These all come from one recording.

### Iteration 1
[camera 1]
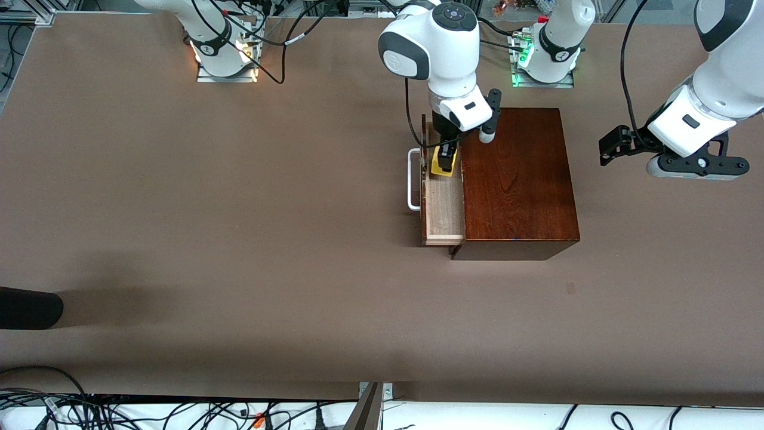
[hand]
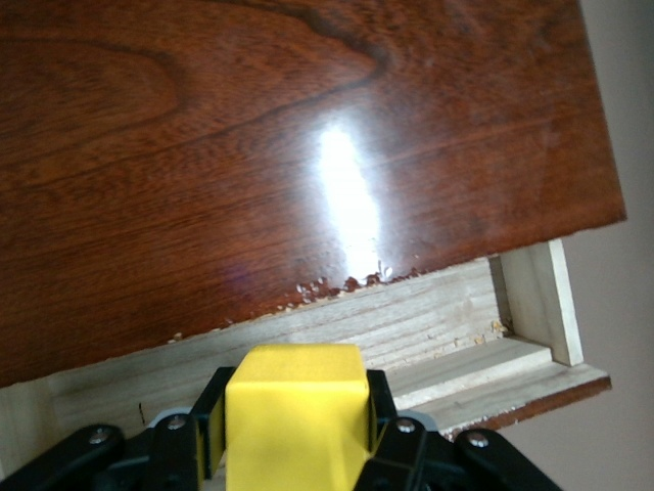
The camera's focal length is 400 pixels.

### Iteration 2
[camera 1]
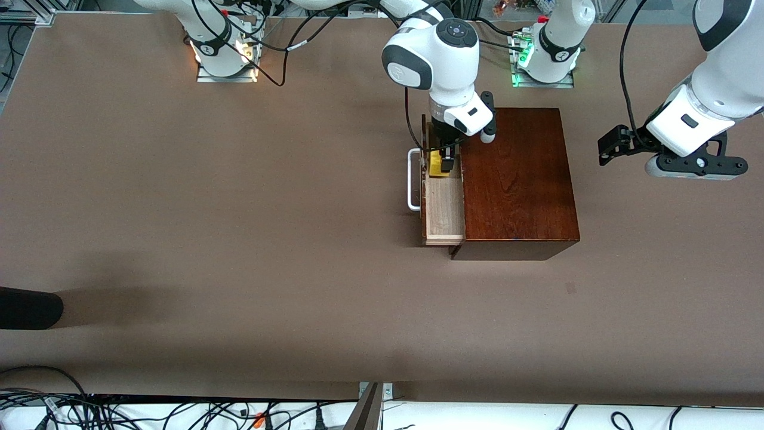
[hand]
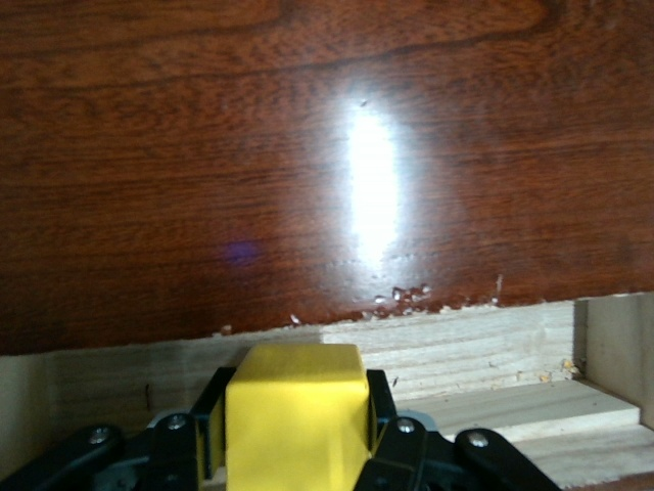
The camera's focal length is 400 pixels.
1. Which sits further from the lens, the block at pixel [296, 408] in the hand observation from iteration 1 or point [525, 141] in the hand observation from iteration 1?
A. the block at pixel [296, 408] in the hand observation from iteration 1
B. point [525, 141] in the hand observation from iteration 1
B
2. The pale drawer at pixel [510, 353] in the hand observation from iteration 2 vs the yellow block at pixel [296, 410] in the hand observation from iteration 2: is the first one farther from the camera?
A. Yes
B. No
A
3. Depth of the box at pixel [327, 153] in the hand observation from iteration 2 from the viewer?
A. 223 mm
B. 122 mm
B
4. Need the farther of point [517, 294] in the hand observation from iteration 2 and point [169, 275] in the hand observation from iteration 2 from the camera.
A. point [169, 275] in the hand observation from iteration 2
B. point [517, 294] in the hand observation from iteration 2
B
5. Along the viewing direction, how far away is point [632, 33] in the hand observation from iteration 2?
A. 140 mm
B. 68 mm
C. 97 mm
A
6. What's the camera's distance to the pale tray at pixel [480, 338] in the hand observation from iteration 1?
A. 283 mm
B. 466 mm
A
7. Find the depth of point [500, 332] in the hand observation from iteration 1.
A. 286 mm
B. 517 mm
A
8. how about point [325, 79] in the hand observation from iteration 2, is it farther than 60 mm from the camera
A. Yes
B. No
A
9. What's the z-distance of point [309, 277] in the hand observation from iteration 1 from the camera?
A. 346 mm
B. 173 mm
B
